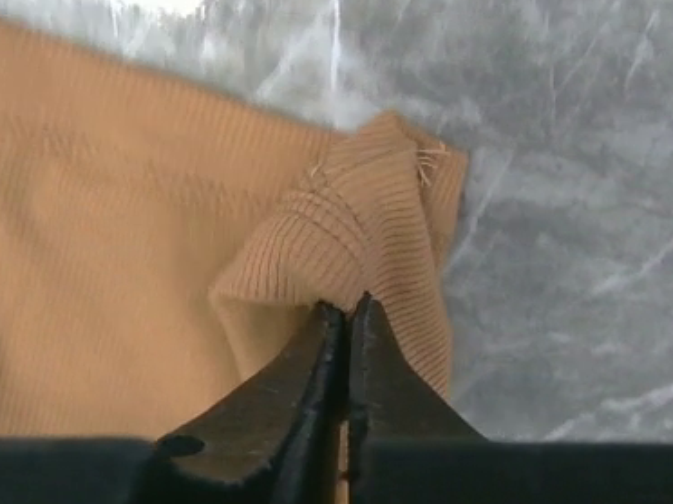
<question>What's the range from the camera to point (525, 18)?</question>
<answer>Roughly 15.0cm</answer>
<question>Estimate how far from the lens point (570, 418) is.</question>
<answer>Roughly 17.9cm</answer>
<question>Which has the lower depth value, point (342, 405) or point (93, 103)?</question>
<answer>Point (342, 405)</answer>
